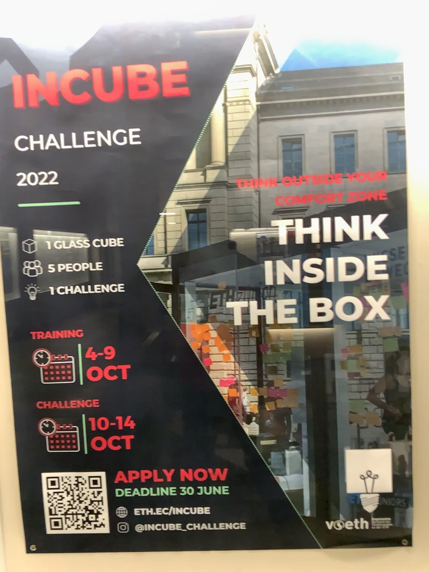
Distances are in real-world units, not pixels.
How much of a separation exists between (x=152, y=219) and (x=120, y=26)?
15.1 inches

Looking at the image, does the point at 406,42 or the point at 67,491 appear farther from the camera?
the point at 67,491

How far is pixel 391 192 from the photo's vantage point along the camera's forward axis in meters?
0.96

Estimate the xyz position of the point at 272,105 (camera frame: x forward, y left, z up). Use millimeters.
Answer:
(947, -118, 351)

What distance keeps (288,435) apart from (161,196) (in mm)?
571

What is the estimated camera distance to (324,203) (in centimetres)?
96

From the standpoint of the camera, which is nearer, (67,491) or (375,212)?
(375,212)

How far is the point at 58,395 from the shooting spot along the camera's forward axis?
40.1 inches

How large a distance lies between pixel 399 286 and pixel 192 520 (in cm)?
67

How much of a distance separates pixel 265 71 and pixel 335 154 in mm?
215

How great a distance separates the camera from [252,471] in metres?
1.01

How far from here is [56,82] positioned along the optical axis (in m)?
0.98

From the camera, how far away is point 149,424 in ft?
3.34

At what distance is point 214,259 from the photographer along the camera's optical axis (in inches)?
38.7

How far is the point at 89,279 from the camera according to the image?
39.4 inches

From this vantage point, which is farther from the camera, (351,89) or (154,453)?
(154,453)

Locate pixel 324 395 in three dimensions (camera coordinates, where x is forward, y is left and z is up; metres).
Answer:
(0.99, -0.23, -0.24)

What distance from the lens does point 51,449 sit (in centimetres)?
103

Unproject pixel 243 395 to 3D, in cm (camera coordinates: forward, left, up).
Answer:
(100, -6, -25)

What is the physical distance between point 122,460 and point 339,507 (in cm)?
47

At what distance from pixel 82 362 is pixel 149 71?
0.62 m
